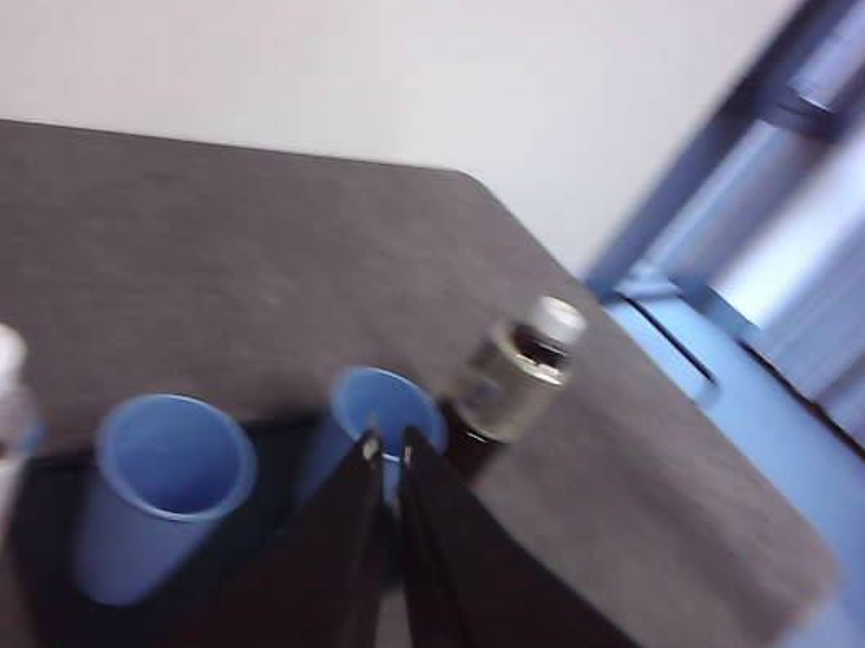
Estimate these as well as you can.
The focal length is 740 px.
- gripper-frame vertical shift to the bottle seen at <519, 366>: 18 cm down
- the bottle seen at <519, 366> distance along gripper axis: 38 cm
